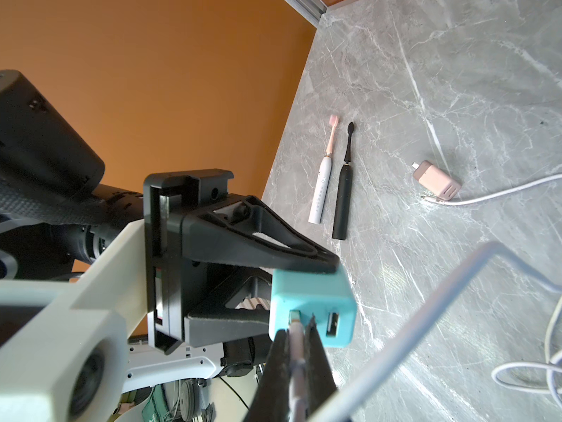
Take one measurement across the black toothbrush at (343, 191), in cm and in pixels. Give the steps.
Actual size ≈ 21.6 cm
Endpoints: (338, 239), (352, 122)
Size in pixels = √((352 - 338)² + (239 - 122)²) = 118 px
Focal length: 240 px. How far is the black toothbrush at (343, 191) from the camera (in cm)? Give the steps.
Distance = focal length · actual size / size in pixels = 240 · 21.6 / 118 = 43.9 cm
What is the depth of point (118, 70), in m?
0.497
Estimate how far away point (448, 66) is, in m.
0.351
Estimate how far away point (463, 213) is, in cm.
30.7
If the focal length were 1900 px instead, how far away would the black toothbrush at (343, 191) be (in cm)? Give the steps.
Distance = focal length · actual size / size in pixels = 1900 · 21.6 / 118 = 347.8 cm
